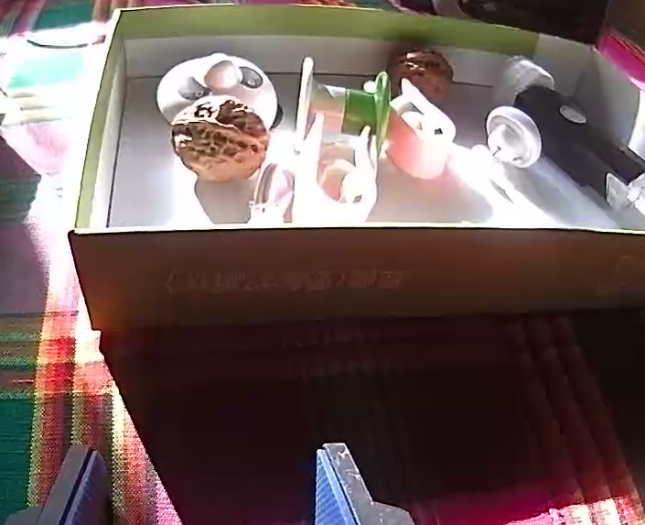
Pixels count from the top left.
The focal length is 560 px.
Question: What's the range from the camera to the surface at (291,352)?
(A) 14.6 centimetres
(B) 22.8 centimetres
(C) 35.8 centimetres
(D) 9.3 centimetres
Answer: (A)

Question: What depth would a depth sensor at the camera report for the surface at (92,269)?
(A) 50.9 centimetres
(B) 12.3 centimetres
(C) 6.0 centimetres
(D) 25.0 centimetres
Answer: (B)

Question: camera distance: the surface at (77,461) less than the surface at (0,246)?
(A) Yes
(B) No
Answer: (A)

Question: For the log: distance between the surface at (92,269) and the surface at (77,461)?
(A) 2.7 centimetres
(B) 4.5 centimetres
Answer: (B)

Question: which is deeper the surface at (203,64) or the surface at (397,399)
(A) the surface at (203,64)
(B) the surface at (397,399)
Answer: (A)

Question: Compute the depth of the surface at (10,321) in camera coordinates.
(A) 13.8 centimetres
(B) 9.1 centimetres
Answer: (A)

